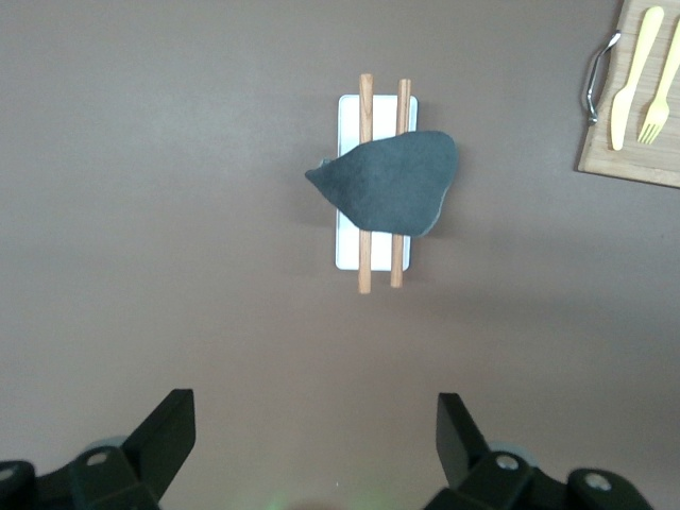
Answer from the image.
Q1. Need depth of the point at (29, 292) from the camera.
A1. 63.3 cm or so.

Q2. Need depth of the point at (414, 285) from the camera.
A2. 61.3 cm or so.

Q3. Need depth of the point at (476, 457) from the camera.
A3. 11.4 cm or so.

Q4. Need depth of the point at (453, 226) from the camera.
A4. 59.4 cm or so.

